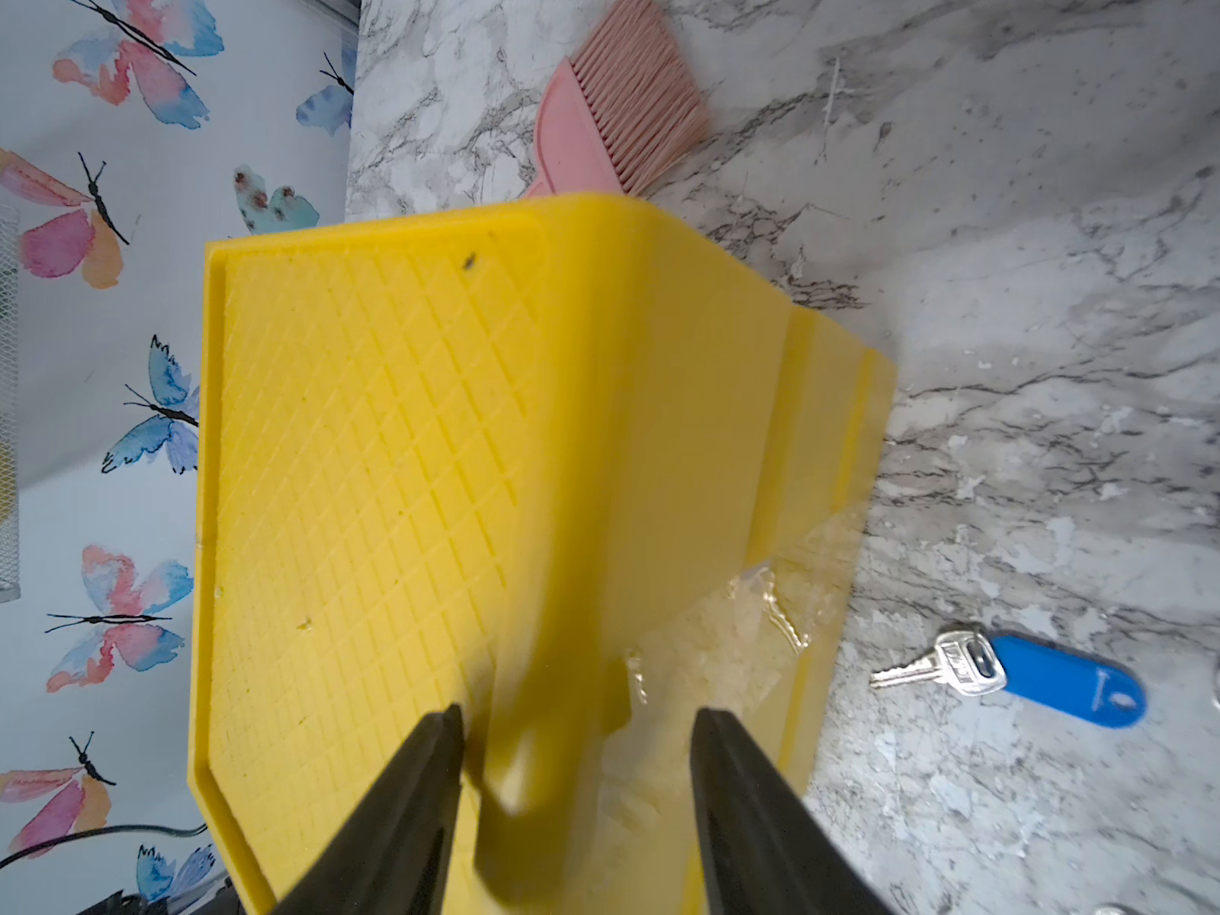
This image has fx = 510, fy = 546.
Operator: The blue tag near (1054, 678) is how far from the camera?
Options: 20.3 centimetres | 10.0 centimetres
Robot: 20.3 centimetres
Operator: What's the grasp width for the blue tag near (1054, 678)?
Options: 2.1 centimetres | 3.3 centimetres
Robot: 2.1 centimetres
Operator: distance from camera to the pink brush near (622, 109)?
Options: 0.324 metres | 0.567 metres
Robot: 0.324 metres
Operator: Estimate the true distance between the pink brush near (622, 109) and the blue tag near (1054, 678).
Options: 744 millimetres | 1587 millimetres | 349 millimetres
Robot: 349 millimetres
